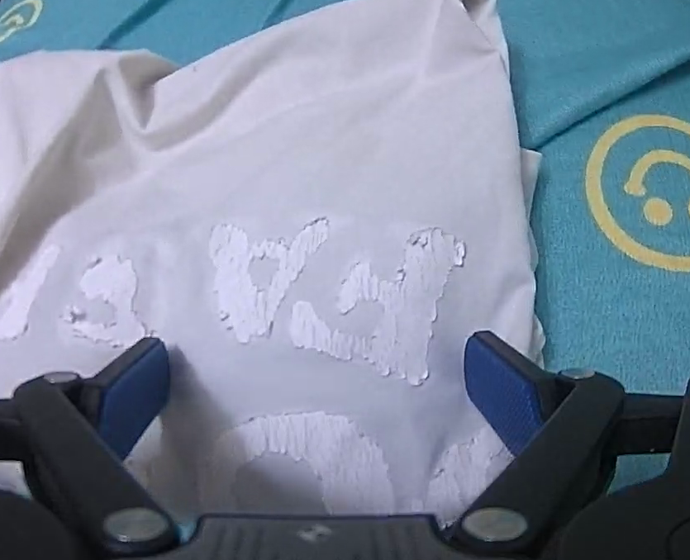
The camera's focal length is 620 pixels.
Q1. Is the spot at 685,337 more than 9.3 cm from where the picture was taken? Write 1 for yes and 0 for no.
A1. 1

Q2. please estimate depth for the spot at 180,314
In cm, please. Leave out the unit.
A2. 16

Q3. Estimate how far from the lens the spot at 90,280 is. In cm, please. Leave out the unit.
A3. 18

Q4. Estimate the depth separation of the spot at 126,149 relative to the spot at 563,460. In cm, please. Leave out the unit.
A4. 14

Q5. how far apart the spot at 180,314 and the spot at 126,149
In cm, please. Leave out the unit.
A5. 8

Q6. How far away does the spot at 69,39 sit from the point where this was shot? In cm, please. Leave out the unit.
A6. 37

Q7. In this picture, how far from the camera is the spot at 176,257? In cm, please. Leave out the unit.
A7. 18

